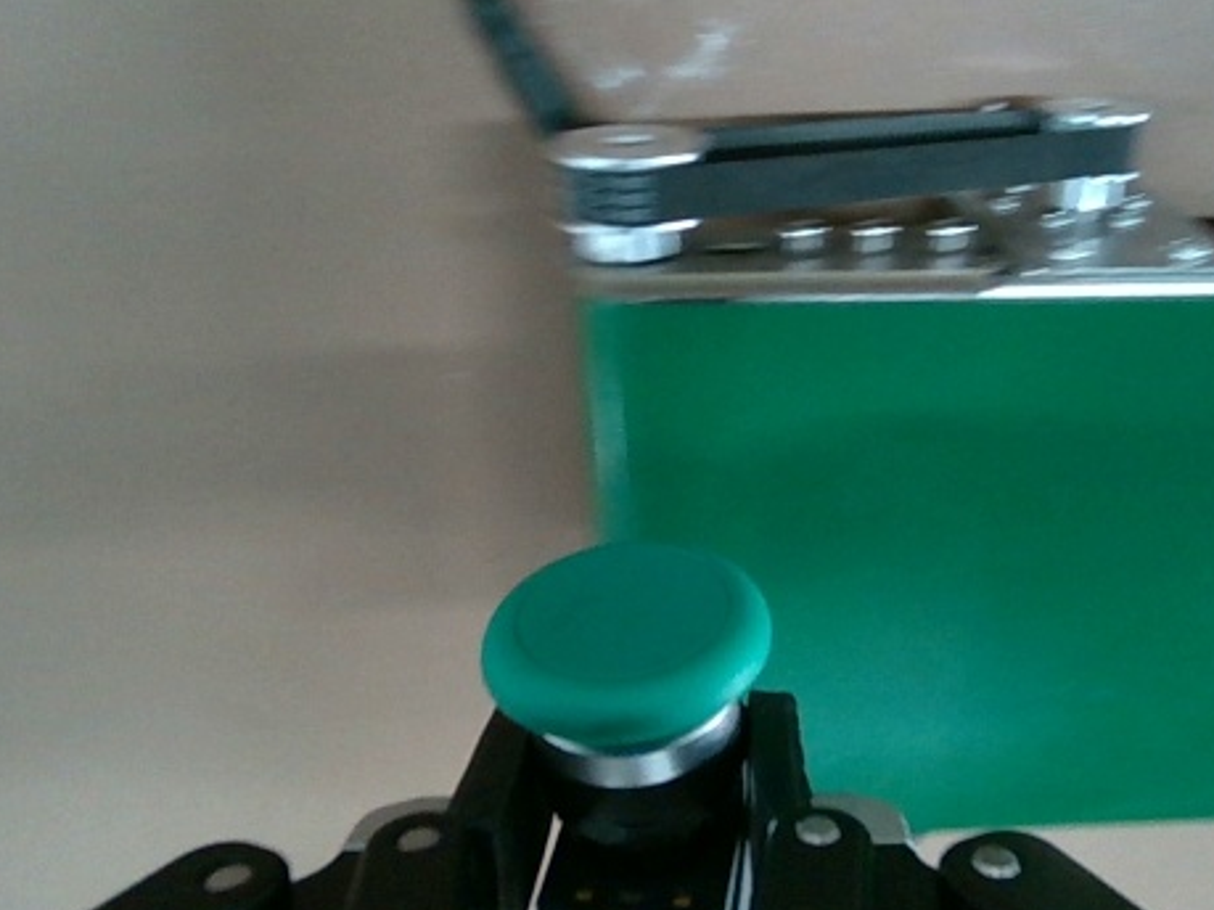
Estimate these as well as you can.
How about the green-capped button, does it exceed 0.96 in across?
Yes.
